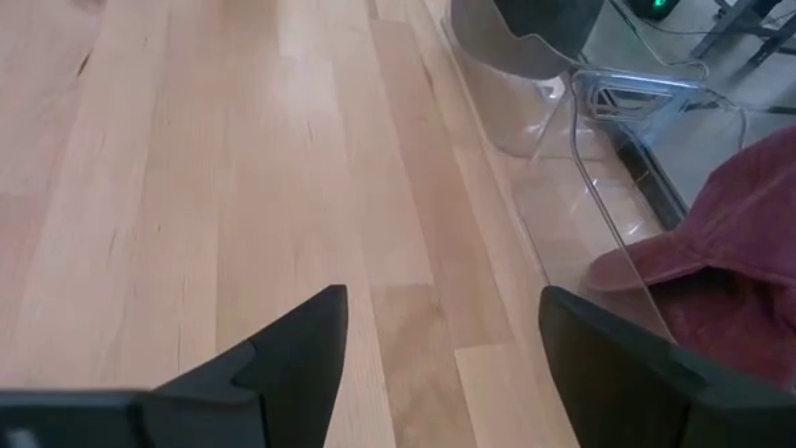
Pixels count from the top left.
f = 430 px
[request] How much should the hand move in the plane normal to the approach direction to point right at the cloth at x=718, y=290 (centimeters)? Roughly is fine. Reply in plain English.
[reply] Go 14 centimeters right and 4 centimeters down.
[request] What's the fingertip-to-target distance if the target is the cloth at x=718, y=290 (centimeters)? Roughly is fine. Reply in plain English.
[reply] About 18 centimeters from the cloth at x=718, y=290.
